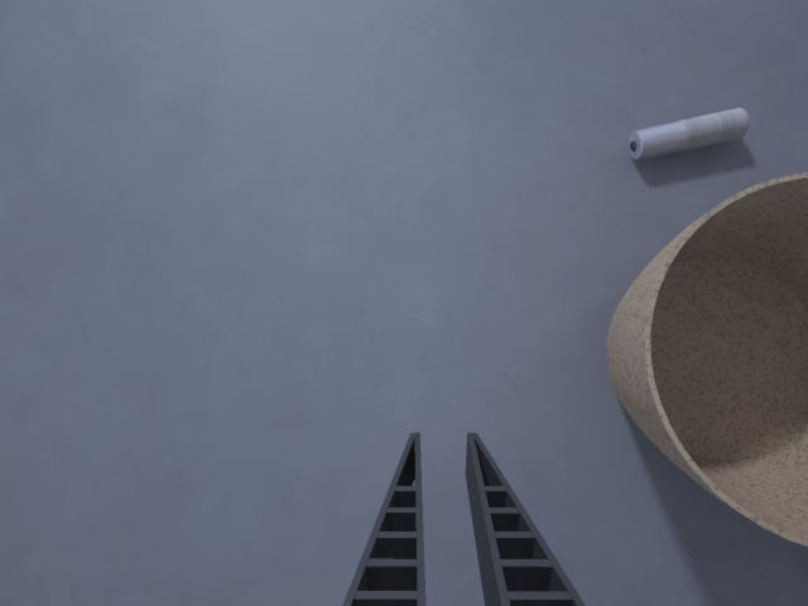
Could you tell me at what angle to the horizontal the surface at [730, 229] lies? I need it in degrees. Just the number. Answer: 80
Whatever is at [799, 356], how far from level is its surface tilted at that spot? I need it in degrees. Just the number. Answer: 0
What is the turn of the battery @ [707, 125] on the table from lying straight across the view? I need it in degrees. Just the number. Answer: 10
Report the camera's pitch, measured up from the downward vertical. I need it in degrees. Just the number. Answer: 10
